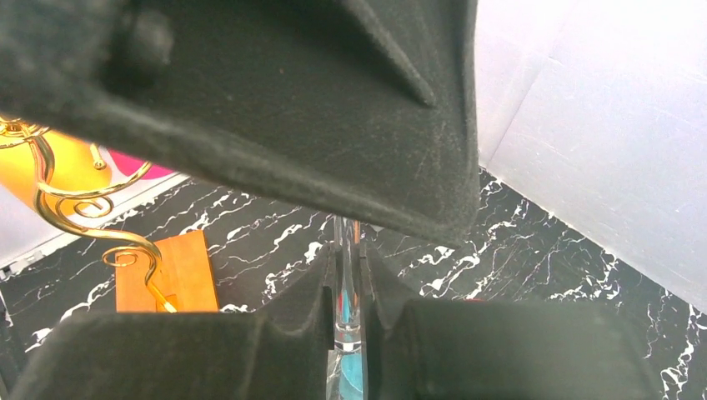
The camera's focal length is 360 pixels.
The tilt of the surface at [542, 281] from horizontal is 0°.
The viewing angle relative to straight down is 38°.
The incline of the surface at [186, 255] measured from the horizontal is 1°.
